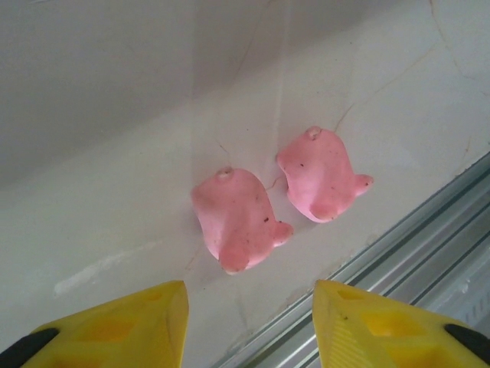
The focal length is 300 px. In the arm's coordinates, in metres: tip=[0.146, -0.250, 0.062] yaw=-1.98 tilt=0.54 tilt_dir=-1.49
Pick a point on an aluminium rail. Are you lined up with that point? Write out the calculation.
Aluminium rail: pixel (398, 253)
Where the gripper would land: (220, 264)
Gap right in the image: about 0.139 m
Gap up in the image: about -0.036 m (measured parallel to the ground, though from here the point appears above the landing spot)
Image right, in the arm's axes = (cos(yaw), sin(yaw)) = (cos(-1.98), sin(-1.98)) = (-0.398, -0.917)
Image up, in the arm's axes = (-sin(yaw), cos(yaw)) = (0.917, -0.398)
Move = gap right * image right + gap up * image up = 0.139 * (-0.398, -0.917) + (-0.036) * (0.917, -0.398) = (-0.088, -0.113) m
Target = tip + move = (0.146, -0.250) + (-0.088, -0.113) = (0.058, -0.363) m
Length of the move = sqrt((-0.088)^2 + (-0.113)^2) = 0.143 m
Lined up (within 0.02 m)? 0.143 >= 0.02, so no
